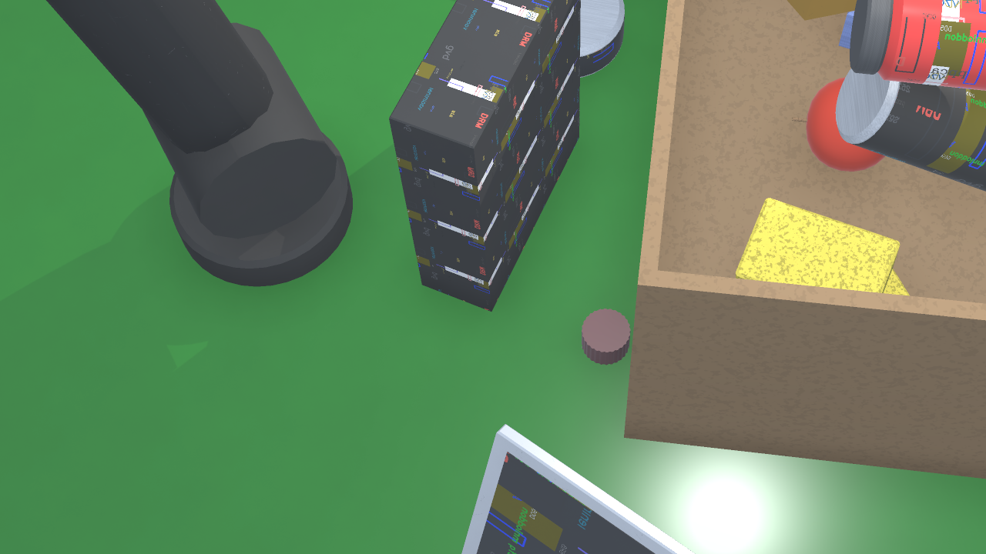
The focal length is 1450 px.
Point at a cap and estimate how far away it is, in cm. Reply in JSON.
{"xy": [605, 336], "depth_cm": 96.3}
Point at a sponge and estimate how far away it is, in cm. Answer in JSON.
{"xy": [815, 251], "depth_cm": 92.5}
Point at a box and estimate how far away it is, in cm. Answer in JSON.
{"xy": [487, 138], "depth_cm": 83.1}
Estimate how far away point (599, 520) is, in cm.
73.6
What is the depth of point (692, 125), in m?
1.057
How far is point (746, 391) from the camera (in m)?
0.857
